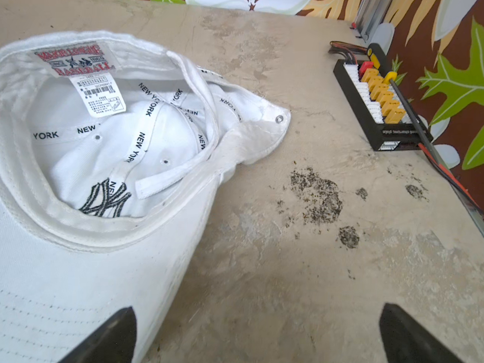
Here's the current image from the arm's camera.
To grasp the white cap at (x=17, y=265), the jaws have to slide left.
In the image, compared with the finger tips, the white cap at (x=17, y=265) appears higher.
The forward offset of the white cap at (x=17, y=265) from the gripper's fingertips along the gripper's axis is 59 mm.
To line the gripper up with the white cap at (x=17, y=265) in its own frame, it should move 157 mm left and 32 mm down.
